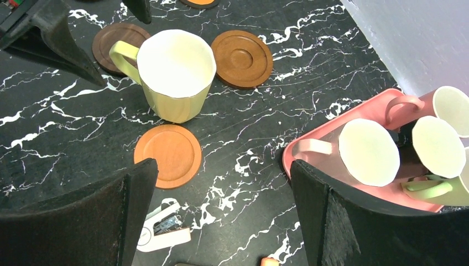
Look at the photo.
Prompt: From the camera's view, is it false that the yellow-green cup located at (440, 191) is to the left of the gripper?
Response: yes

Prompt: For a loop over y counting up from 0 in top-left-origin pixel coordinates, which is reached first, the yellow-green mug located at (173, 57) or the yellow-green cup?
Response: the yellow-green mug

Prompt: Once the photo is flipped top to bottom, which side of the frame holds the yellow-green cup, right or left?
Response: right

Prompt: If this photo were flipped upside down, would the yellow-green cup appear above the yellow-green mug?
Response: yes

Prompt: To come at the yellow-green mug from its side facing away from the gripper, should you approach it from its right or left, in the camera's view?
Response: left

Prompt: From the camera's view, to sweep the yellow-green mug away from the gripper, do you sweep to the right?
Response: no

